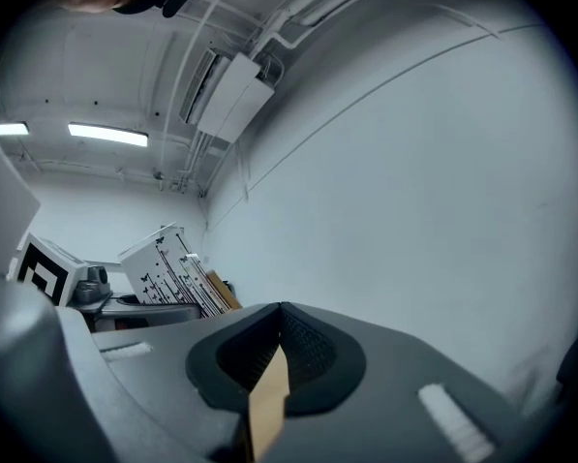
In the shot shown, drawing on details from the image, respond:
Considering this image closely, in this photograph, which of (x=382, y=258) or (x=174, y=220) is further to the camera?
(x=174, y=220)

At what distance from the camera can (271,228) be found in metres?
1.28

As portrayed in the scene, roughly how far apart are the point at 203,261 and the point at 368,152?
9.935ft

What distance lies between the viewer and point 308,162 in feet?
3.41

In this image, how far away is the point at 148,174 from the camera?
1.92m

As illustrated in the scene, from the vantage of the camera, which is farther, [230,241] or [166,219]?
[166,219]

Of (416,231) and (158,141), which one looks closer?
(416,231)

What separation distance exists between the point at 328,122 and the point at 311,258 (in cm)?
98.7

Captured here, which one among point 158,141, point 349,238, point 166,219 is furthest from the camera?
point 166,219

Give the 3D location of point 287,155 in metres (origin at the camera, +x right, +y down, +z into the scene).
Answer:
(-0.013, -0.673, 1.217)

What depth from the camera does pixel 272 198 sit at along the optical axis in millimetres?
1309

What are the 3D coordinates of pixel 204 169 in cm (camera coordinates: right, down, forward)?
(-156.8, -117.9, 239.4)

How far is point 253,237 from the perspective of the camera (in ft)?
4.85

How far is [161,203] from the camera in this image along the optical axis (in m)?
2.32

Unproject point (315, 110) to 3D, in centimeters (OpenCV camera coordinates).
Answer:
(23.1, -101.1, 102.9)

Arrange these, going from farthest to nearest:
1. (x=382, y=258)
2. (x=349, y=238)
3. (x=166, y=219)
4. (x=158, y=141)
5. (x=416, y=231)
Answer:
(x=166, y=219)
(x=158, y=141)
(x=349, y=238)
(x=382, y=258)
(x=416, y=231)

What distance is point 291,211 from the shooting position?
112.1 centimetres

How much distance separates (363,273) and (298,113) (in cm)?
143.6

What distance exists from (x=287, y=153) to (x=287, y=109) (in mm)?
617

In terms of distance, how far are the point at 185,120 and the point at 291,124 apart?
1.24 meters

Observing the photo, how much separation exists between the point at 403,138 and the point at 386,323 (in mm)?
920

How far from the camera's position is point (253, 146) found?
1745 mm

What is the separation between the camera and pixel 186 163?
2.06 metres
